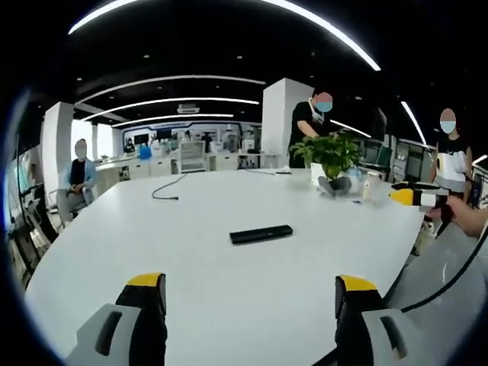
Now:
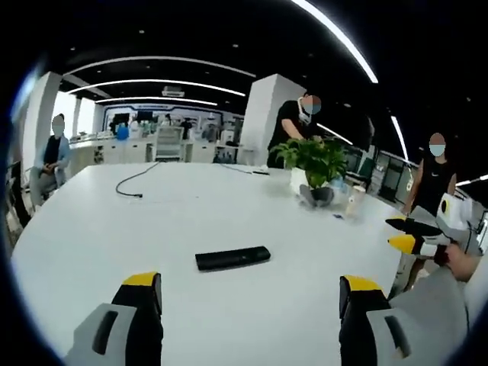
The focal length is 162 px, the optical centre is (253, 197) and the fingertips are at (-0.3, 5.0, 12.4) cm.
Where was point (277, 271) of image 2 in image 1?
[300, 244]
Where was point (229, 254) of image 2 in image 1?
[257, 232]
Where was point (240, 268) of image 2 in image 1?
[267, 241]
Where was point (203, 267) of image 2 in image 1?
[236, 241]
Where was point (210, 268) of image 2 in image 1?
[241, 242]
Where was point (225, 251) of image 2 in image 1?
[254, 230]
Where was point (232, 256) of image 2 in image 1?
[259, 233]
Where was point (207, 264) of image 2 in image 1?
[239, 240]
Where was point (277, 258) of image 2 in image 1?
[299, 234]
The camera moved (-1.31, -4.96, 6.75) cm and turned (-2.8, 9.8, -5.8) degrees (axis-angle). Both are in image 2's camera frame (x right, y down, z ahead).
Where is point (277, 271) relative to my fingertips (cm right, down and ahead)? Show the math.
Match in image 1: (300, 244)
Lens distortion: too large to triangulate
Estimated depth ~ 28.9 cm
Right of the camera ~ 4.8 cm
Down from the camera ~ 14.5 cm
From the fingertips = (right, down, depth) - fingertips = (4.8, 14.5, 28.9) - (-0.3, 5.0, 12.4) = (5.1, 9.5, 16.5) cm
Between the fingers? no
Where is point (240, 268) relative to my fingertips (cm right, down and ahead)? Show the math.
Match in image 1: (267, 241)
Lens distortion: small
Without the rotation = (267, 241) rotated by (2.8, -9.8, 5.8) degrees = (235, 232)
Parallax in y = 232 - 268 = -36 px
Pixels from centre = 232 - 197 = 35 px
Depth = (focal length * move down - pixels from centre * move ahead) / parallax = (162 * (-4.96) - 35 * 6.75) / (-36) = (-803.52 - 236.25) / (-36) = -1039.77 / (-36) = 28.9 cm
Right of the camera ~ -2.5 cm
Down from the camera ~ 13.6 cm
From the fingertips = (right, down, depth) - fingertips = (-2.5, 13.6, 28.9) - (-0.3, 5.0, 12.4) = (-2.2, 8.6, 16.5) cm
Between the fingers? no
